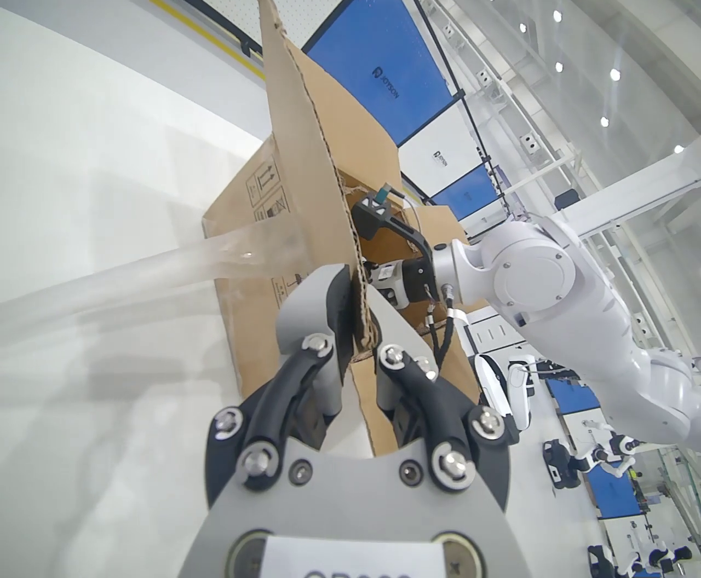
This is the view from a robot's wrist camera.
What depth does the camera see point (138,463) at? 0.20 m.
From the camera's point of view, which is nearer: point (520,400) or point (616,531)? Point (520,400).
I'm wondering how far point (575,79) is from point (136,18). 7.43 m.
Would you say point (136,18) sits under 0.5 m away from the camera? Nope.
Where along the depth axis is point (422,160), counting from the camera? 3.33 m.
